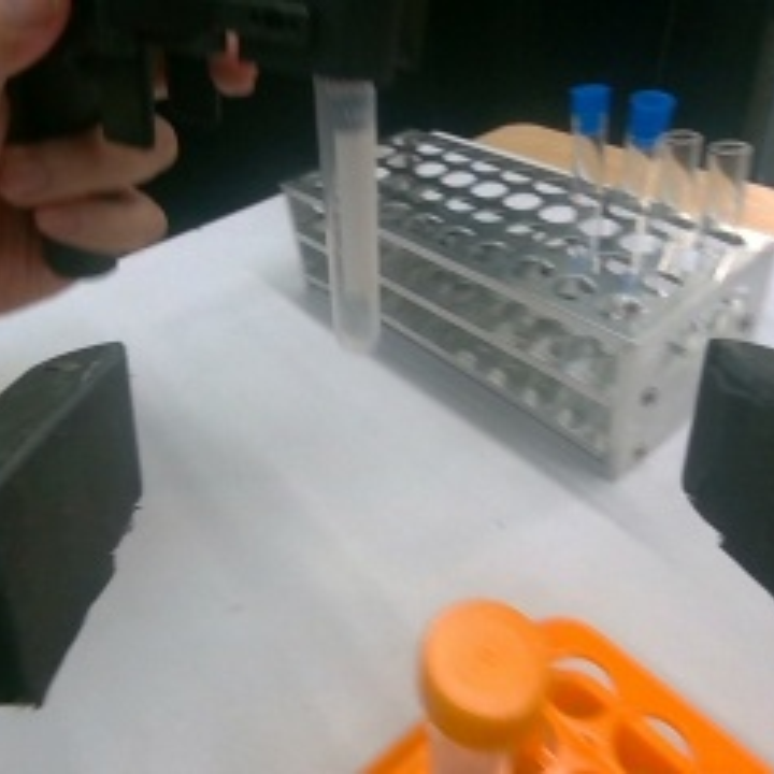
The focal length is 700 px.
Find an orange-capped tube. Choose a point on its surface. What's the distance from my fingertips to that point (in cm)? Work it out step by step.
Where the fingertips would meet: pixel (418, 427), depth ≈ 11.2 cm
Orange-capped tube: pixel (485, 659), depth ≈ 10.9 cm
Forward = object depth - fingertip depth = 10.9 - 11.2 = -0.3 cm
Right of the fingertips ≈ 1.0 cm
Down from the fingertips ≈ 3.6 cm
Straight-line distance = √(forward² + right² + down²) = √((-0.3)² + 1.0² + 3.6²) = 3.7 cm
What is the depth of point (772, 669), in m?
0.230
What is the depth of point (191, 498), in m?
0.325
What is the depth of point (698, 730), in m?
0.173
